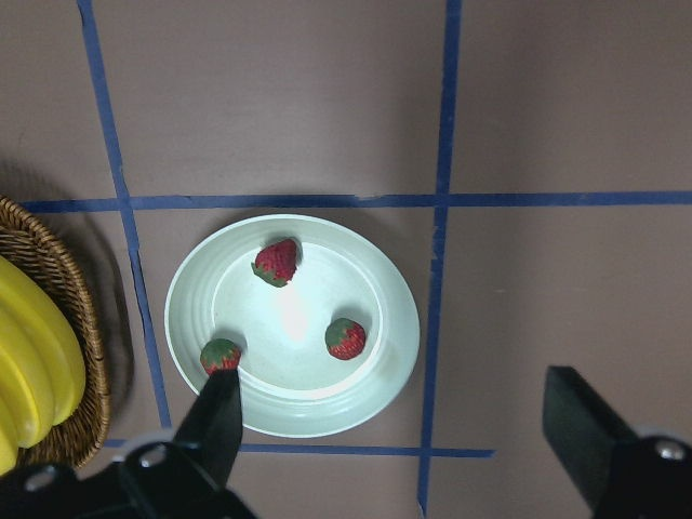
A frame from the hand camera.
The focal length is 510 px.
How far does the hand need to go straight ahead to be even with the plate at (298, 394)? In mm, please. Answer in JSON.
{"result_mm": 246}
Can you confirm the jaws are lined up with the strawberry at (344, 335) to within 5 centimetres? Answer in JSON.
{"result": false}
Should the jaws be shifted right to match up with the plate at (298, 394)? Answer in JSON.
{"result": false}
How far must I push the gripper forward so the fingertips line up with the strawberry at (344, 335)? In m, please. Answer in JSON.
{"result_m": 0.210}
